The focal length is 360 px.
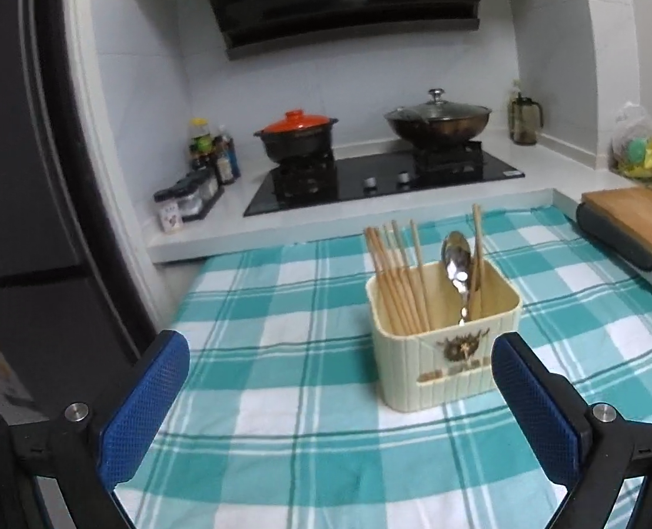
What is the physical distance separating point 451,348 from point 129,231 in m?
0.74

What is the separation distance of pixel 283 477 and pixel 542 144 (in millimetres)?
1260

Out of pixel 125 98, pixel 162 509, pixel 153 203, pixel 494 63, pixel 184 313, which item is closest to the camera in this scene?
pixel 162 509

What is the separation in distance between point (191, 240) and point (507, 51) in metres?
1.26

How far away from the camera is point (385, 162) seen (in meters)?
1.12

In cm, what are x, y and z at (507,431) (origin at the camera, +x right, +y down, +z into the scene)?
(19.7, 19.1, 33.6)

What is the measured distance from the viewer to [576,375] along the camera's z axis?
0.37 m

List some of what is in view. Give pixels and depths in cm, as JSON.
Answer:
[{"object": "cream holder", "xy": [442, 347], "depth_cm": 34.5}, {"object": "spoon", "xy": [458, 266], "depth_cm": 42.5}, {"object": "checked cloth", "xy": [281, 458], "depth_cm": 36.7}]

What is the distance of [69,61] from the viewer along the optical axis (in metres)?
0.55

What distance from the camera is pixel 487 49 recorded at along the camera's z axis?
1.06 m

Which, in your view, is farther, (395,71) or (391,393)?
(395,71)

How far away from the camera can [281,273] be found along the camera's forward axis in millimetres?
733

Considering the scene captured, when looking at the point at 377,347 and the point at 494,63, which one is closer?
the point at 377,347

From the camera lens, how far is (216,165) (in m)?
1.17

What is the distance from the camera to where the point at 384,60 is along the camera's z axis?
1.11 m

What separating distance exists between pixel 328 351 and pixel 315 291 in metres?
0.16

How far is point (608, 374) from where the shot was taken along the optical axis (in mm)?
348

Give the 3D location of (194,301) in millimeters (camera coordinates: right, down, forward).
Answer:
(-261, 77, 689)
